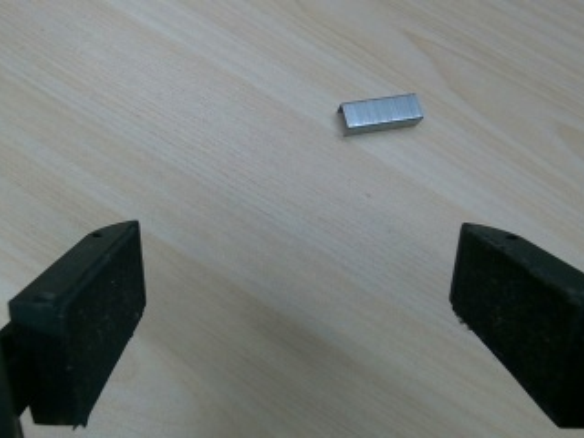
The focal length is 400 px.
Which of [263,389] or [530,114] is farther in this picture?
[530,114]

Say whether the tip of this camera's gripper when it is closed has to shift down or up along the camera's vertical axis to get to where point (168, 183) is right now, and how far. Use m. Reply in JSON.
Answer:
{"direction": "up", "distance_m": 0.021}

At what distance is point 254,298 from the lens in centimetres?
15.7

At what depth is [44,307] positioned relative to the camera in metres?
0.059

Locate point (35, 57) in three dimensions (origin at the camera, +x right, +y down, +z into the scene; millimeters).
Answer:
(-114, -72, 167)

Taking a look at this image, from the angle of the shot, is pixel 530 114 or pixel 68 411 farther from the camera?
pixel 530 114

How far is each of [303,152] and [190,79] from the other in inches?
2.40

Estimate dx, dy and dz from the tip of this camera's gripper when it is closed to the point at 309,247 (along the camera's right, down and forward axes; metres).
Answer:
(0.006, 0.005, 0.053)

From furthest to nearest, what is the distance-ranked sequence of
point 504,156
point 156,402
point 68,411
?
point 504,156 > point 156,402 > point 68,411

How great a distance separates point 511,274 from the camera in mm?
80

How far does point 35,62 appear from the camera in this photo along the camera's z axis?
167 mm

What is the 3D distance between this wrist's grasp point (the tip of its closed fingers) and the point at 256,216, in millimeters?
55

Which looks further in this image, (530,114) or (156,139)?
(530,114)

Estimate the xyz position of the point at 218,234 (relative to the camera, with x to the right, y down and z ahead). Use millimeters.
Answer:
(-30, 6, 161)

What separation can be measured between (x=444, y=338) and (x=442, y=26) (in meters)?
0.153

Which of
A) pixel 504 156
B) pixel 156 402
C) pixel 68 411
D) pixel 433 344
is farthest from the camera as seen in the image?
pixel 504 156

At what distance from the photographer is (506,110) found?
20.0 cm

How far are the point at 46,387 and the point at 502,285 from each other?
0.283 ft

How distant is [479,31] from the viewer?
0.687ft

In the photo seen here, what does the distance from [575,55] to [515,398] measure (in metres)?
0.175

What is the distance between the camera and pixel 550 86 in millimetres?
207

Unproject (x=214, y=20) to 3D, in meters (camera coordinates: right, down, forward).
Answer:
(-0.037, -0.094, 0.186)

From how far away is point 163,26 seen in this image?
0.181 metres

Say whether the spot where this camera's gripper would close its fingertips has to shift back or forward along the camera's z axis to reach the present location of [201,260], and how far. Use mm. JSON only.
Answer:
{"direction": "forward", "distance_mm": 44}

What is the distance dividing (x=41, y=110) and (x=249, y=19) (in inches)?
4.08

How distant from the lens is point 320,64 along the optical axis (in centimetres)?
18.9

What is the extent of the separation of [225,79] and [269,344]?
0.384 ft
